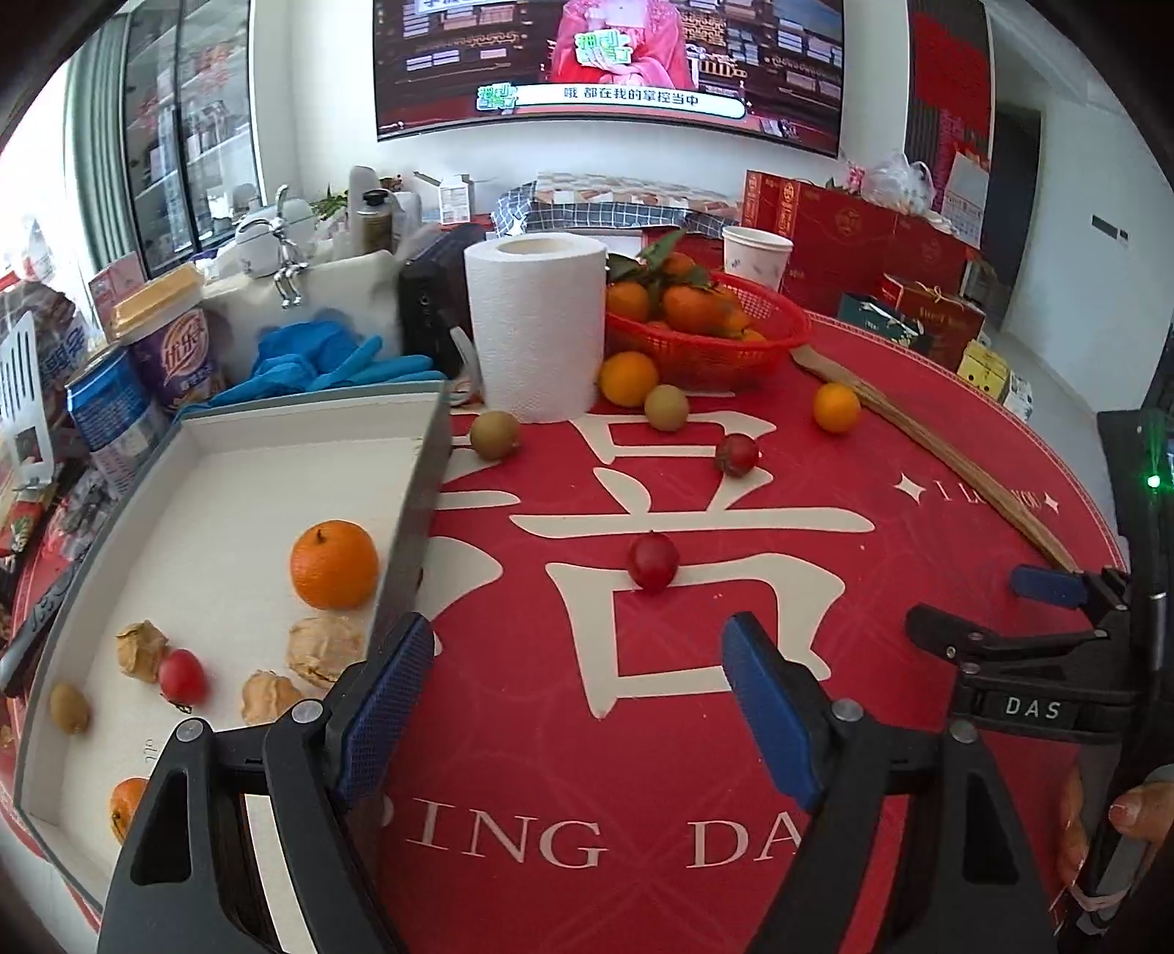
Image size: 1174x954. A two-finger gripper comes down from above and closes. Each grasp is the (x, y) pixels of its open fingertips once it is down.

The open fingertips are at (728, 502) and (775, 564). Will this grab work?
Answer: No

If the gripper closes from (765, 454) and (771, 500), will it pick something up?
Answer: No

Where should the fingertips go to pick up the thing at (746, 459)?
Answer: [[706, 450], [761, 485]]

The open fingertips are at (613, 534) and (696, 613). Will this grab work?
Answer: Yes

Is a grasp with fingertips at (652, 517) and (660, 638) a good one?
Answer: Yes

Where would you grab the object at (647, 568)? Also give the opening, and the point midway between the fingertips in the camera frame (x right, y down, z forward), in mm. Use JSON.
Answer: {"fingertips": [[600, 562], [701, 583]], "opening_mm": 43, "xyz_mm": [30, 29, 181]}

